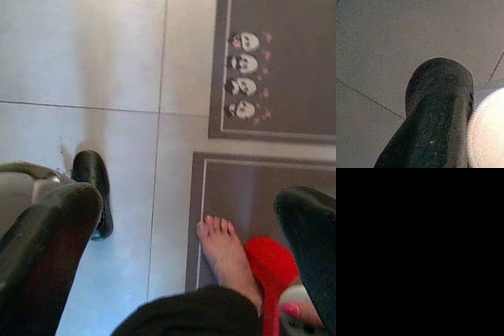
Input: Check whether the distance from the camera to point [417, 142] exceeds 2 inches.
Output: Yes
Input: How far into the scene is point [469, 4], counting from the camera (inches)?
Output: 25.2 inches
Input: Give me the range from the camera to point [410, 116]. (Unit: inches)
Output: 3.1 inches
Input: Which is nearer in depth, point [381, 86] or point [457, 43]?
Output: Point [457, 43]
